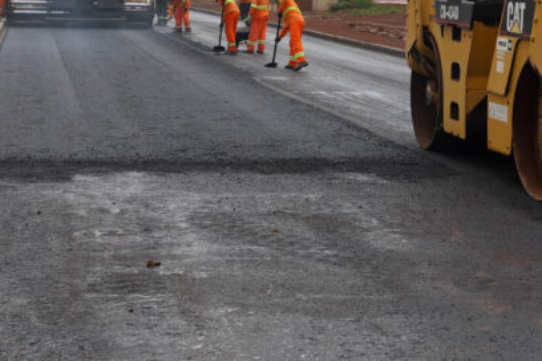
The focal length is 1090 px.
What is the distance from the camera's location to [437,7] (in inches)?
380

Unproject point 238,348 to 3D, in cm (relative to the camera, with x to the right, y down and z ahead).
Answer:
(-14, 74, 485)

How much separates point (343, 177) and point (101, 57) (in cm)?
1341

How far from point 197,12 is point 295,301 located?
4680 centimetres

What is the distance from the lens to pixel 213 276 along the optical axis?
19.8ft

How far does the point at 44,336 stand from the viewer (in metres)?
5.04

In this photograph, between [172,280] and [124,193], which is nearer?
[172,280]

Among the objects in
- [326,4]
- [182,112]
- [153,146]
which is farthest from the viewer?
[326,4]

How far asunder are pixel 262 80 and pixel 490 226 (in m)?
10.8

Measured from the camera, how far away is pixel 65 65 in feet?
64.6

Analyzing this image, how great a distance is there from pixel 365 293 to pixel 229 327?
0.86 metres

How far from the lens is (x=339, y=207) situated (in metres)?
7.83

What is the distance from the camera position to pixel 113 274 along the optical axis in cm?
608

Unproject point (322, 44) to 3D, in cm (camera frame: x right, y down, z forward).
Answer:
(137, -365, 2925)

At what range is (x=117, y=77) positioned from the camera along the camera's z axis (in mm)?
17514

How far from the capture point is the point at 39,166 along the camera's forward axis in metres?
9.43

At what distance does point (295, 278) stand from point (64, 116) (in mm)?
7349

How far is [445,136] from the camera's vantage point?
10116 mm

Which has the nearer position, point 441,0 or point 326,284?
point 326,284

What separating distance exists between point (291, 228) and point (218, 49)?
57.1 ft

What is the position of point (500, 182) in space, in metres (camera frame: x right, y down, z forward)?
(1.84, 0.02, 8.73)

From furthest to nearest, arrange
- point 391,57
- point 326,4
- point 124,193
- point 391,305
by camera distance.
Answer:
point 326,4, point 391,57, point 124,193, point 391,305

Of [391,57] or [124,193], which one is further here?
[391,57]
